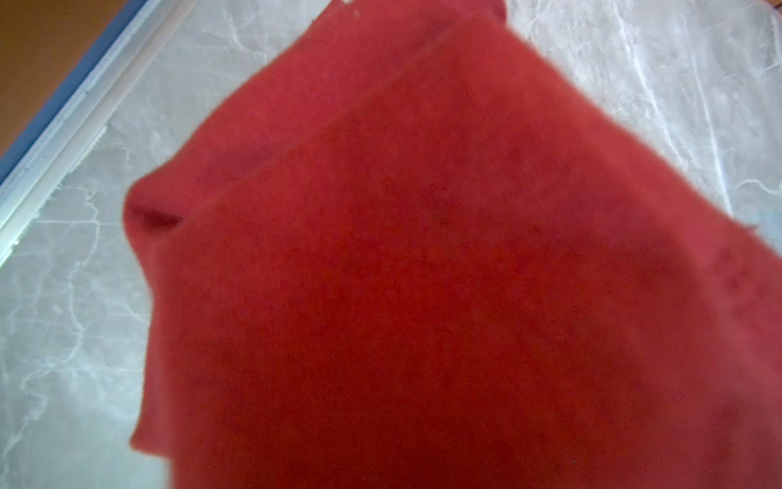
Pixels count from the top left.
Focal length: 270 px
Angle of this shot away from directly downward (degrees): 9
